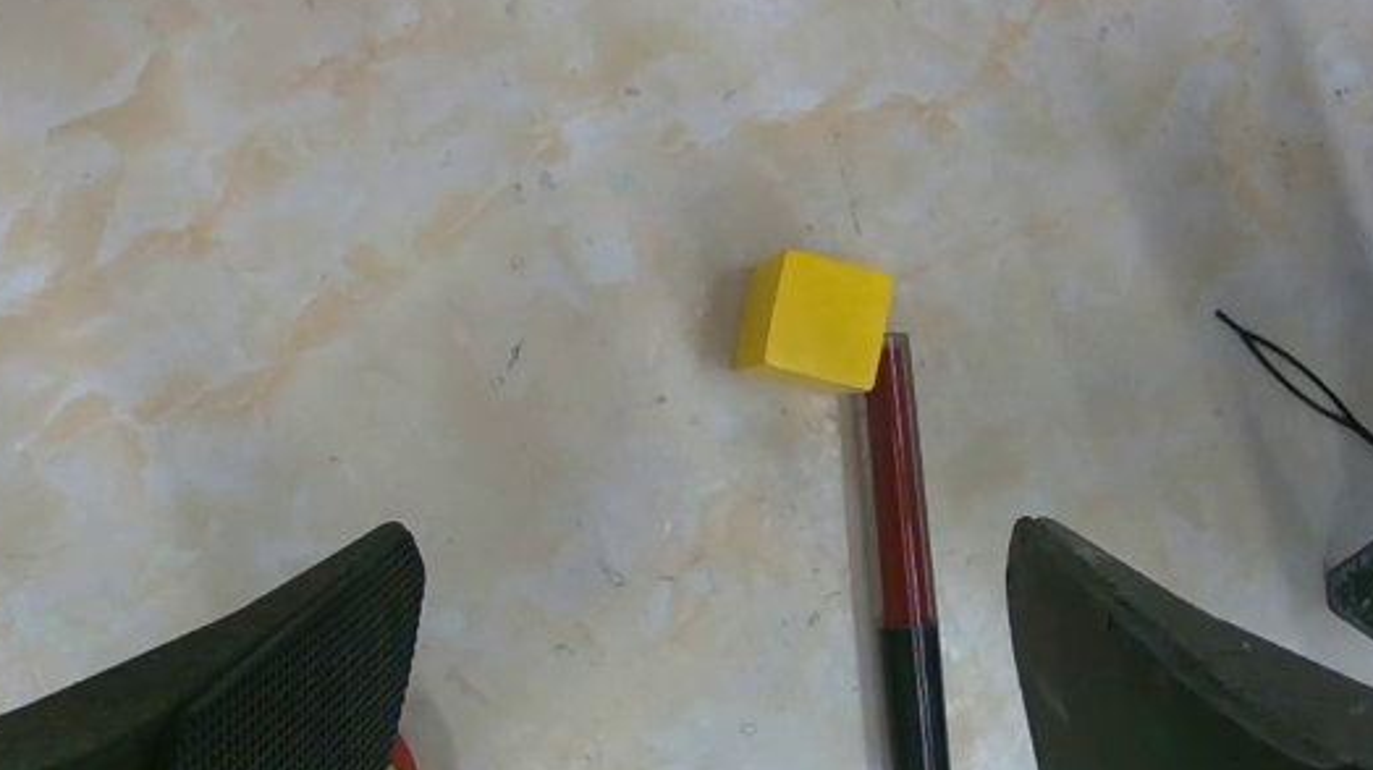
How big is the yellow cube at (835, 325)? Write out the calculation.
Physical size ~ 2.9 cm
Endpoints: (749, 305), (884, 337)
Size in pixels = sqrt((884 - 749)**2 + (337 - 305)**2) = 139 px
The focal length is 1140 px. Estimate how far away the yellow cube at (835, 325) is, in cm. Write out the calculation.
Distance from the camera = focal length * physical size / size in pixels = 1140 * 2.9 / 139 = 23.8 cm
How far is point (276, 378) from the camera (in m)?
0.23
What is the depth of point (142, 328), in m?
0.23
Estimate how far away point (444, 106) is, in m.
0.24
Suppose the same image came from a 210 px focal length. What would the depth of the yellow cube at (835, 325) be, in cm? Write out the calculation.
Distance from the camera = focal length * physical size / size in pixels = 210 * 2.9 / 139 = 4.4 cm
